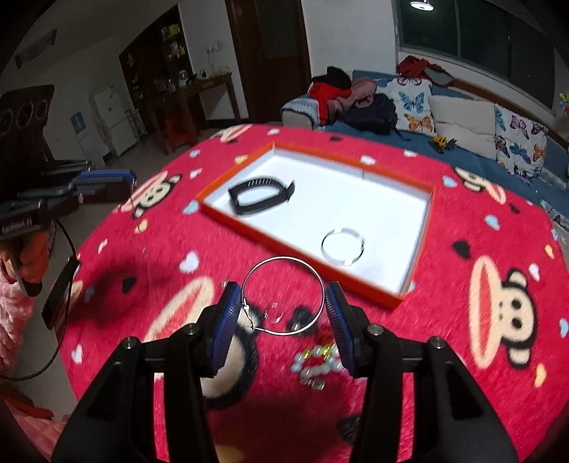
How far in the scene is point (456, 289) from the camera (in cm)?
18.5

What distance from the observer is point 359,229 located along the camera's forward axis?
0.257 metres

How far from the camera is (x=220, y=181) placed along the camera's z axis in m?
0.333

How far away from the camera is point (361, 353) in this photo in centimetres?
6.7

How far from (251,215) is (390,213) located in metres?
0.191

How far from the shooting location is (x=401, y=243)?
0.765 feet

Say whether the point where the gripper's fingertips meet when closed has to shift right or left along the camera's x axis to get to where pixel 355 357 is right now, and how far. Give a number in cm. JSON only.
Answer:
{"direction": "right", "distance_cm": 2.4}

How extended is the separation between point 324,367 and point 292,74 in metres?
2.511

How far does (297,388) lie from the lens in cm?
15.0

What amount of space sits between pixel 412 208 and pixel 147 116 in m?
4.789

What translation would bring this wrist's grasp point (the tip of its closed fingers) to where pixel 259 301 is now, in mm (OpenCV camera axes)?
(-27, 34, 84)

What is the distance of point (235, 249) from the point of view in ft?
0.866

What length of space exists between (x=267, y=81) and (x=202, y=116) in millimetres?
1154

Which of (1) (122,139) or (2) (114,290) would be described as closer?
(2) (114,290)

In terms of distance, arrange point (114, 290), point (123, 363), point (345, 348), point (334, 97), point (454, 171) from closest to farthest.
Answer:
point (123, 363)
point (345, 348)
point (114, 290)
point (454, 171)
point (334, 97)

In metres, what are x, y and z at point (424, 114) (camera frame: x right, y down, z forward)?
(1.019, -0.860, 1.179)

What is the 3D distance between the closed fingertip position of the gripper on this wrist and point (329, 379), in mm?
99

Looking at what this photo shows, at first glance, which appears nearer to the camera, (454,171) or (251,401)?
(251,401)

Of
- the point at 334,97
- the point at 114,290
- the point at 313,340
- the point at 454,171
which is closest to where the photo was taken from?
the point at 313,340

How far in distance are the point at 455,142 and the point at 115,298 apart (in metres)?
1.713

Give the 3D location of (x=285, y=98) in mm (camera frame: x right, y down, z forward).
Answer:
(5, -1527, 2149)

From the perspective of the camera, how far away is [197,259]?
10.25 inches

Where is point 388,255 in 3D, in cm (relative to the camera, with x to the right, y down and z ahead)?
(11.6, 2.6, 22.6)

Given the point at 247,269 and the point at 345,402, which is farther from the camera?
the point at 247,269

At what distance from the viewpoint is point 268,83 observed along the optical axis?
2.097 m

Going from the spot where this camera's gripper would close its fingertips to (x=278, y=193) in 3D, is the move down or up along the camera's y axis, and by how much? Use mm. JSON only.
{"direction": "up", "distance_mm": 90}

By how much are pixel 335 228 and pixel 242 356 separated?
17.8 centimetres
